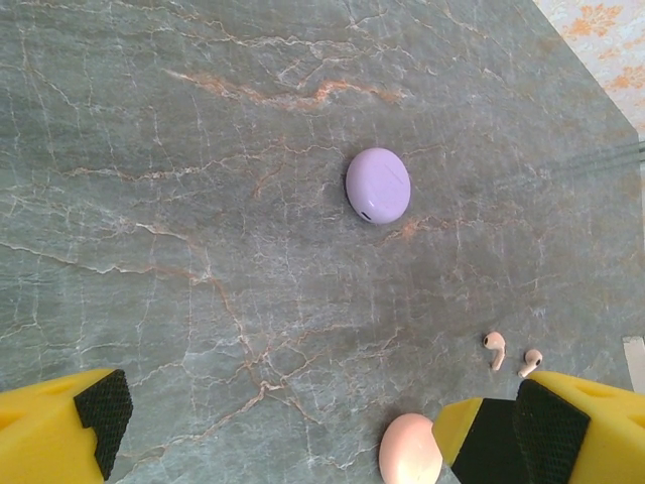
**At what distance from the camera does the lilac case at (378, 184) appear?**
24.7 cm

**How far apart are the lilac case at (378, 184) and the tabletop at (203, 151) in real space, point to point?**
10.7 cm

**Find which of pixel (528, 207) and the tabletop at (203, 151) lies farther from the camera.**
pixel (528, 207)

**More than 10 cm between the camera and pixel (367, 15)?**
yes

